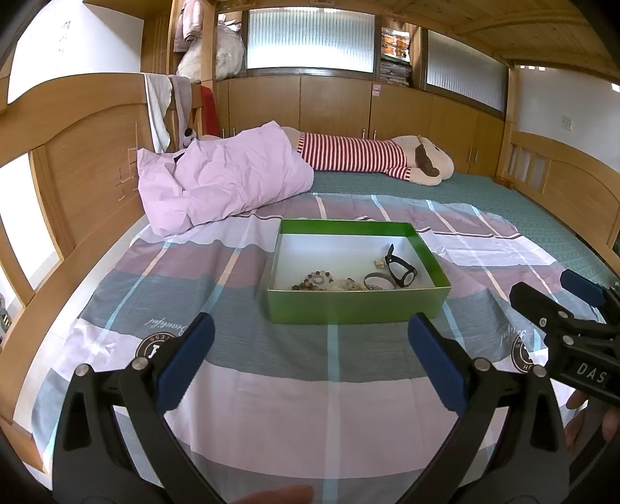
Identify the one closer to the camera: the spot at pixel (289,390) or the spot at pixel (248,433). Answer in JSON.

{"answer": "spot at pixel (248,433)"}

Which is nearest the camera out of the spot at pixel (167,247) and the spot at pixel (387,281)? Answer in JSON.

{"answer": "spot at pixel (387,281)"}

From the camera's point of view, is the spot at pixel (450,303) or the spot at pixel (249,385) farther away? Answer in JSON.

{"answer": "spot at pixel (450,303)"}

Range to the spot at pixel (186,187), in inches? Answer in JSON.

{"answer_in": 22.9}

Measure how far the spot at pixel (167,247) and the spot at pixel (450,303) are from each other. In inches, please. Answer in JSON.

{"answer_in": 24.3}

